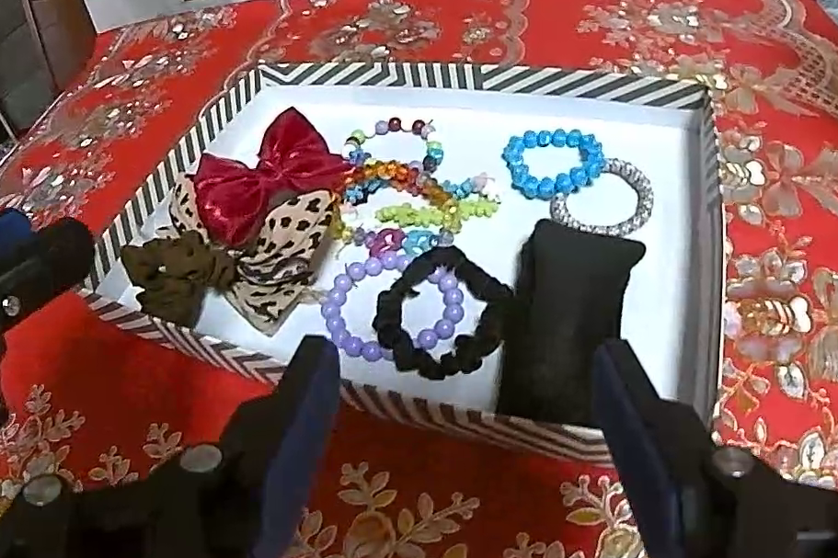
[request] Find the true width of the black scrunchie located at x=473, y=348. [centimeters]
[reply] 6.2 centimeters
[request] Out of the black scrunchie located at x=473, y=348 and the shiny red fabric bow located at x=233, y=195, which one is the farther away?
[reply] the shiny red fabric bow
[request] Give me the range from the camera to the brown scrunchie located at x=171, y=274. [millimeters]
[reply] 263 millimeters
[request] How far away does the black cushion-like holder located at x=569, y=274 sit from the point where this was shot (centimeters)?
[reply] 23.1 centimeters
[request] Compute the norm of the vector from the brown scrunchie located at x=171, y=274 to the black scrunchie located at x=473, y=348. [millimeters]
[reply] 159 millimeters
